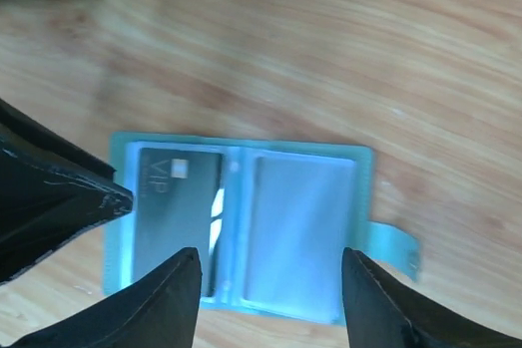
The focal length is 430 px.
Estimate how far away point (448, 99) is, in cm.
23.4
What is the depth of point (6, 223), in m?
0.174
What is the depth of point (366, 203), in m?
0.243
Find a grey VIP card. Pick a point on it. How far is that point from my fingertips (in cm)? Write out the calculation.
Where the fingertips would meet: pixel (253, 261), depth: about 14.9 cm
Grey VIP card: pixel (180, 175), depth: about 25.4 cm
Forward = object depth - fingertip depth = 25.4 - 14.9 = 10.5 cm
Right of the fingertips: about -4.8 cm
Down from the fingertips: about -3.8 cm
Total distance = sqrt(forward^2 + right^2 + down^2) = sqrt(10.5^2 + (-4.8)^2 + (-3.8)^2) = 12.2 cm
